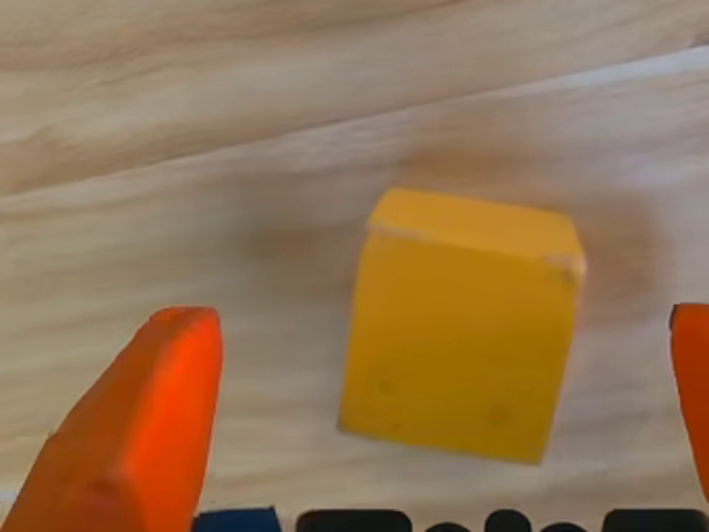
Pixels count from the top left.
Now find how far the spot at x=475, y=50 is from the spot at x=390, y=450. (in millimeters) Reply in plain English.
The real-world distance between the spot at x=390, y=450 and the spot at x=475, y=50 is approximately 93 millimeters.
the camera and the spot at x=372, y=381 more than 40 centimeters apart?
No
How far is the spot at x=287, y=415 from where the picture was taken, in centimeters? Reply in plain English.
The spot at x=287, y=415 sits 19.4 centimeters from the camera.
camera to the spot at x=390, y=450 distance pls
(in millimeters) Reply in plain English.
The depth of the spot at x=390, y=450 is 193 millimeters.
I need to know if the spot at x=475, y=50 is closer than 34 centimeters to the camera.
Yes
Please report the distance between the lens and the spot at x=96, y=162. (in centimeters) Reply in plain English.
The distance between the lens and the spot at x=96, y=162 is 18.3 centimeters.
